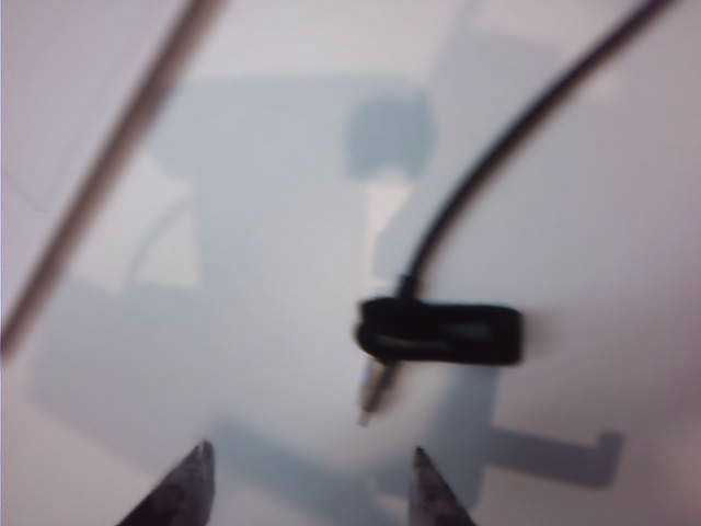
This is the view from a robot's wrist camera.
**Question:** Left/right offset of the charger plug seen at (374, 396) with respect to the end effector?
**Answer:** right: 1.3 centimeters

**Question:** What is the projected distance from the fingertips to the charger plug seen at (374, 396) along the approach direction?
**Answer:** roughly 5.1 centimeters

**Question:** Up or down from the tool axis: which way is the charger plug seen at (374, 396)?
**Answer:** down

